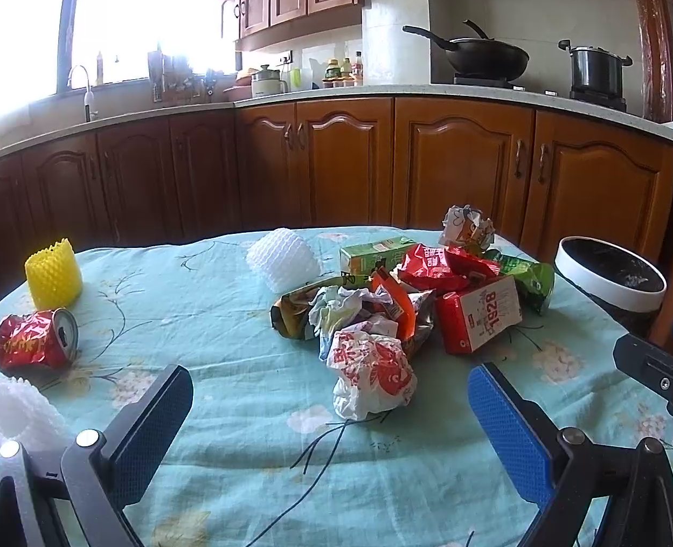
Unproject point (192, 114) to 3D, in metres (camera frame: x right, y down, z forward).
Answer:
(-0.656, -0.728, 1.299)

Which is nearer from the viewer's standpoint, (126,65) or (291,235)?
(291,235)

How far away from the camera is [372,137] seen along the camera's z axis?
106.6cm

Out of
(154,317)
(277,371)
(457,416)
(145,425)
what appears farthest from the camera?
(154,317)

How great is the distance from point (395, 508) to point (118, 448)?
147mm

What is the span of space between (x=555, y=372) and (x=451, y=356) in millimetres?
97

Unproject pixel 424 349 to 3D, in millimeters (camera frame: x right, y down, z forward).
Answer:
(75, 65, 274)

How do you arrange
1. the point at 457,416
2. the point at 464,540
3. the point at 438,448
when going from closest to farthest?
the point at 464,540, the point at 438,448, the point at 457,416

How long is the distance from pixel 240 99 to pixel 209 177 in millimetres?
594

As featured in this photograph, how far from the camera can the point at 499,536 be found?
4.70 inches

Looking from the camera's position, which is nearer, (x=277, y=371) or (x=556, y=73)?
(x=277, y=371)

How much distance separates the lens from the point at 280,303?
10.74 inches

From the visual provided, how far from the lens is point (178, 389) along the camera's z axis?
0.10 metres

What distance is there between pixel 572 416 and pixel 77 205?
151.7 centimetres

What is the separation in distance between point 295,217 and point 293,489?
4.414ft

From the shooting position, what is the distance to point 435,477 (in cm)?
16.1

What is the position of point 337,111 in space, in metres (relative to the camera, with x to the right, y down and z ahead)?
(0.003, -0.587, 1.113)

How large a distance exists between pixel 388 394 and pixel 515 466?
0.12 meters

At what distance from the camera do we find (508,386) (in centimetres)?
9.1

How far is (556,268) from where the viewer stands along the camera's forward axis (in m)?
0.43

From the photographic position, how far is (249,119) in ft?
4.61

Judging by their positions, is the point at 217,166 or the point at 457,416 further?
the point at 217,166

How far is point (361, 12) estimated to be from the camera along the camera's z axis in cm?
123.9
